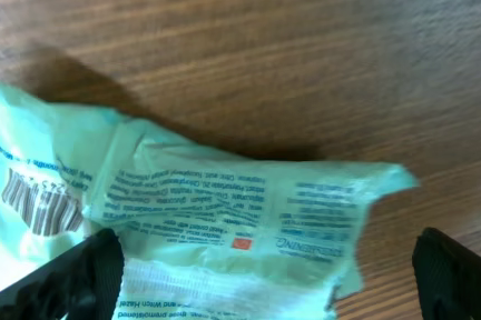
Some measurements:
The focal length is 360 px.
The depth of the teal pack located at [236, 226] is 0.10 m.
